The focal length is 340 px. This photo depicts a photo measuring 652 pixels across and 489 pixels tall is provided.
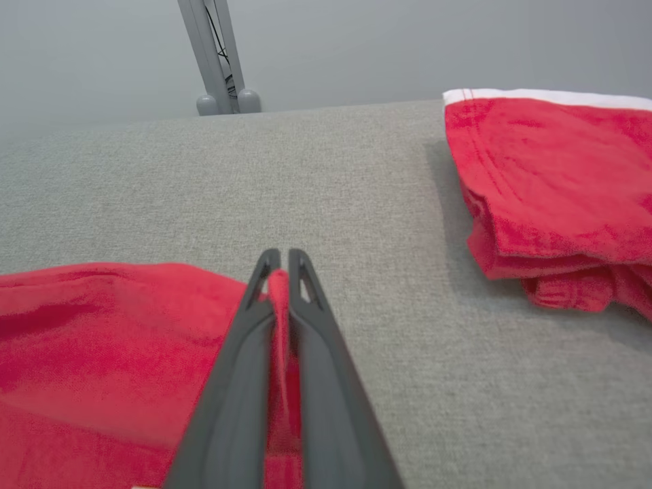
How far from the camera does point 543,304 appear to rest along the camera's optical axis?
16.2 centimetres

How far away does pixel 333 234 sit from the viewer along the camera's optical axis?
0.203 m

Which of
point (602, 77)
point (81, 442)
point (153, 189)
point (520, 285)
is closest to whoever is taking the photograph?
point (81, 442)

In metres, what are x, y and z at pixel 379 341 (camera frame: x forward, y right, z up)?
(0.162, 0.025, -0.046)

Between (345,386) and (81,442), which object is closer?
(345,386)

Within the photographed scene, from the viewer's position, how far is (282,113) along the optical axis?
310mm

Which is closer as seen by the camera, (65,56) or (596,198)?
(596,198)

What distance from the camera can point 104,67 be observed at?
1.706 feet

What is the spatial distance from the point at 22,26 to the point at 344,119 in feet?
1.910

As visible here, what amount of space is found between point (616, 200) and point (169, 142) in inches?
11.89

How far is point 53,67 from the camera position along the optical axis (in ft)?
1.677

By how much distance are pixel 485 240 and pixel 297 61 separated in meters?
0.497

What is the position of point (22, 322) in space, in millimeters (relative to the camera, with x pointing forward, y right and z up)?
(140, -144, -38)

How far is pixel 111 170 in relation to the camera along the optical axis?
25.7cm

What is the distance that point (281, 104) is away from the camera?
59.9 cm

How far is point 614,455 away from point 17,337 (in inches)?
10.33

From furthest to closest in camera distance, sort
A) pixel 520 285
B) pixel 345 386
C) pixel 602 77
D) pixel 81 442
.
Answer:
pixel 602 77 > pixel 520 285 > pixel 81 442 > pixel 345 386

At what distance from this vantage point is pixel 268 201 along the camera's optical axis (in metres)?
0.223

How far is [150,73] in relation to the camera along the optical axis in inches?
21.07

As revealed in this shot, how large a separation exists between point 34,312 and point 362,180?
203mm

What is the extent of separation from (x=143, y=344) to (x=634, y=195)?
8.48 inches

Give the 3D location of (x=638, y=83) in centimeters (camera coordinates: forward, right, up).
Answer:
(57.7, 51.5, 26.5)

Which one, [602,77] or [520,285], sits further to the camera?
[602,77]
